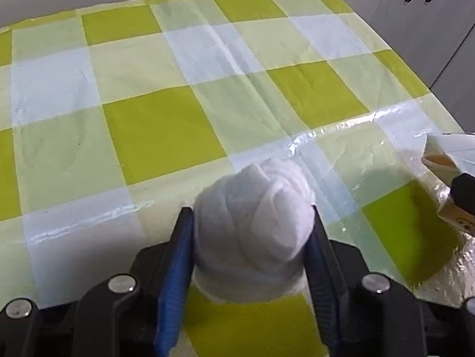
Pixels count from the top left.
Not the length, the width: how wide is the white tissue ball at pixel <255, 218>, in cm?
About 3.7 centimeters across.

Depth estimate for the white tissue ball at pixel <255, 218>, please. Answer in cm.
Somewhere near 10.4 centimeters.

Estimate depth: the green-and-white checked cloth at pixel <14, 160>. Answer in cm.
15.7 centimeters from the camera.

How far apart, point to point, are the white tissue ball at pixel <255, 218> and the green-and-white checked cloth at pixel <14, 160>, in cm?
Around 13.8 centimeters, point to point.

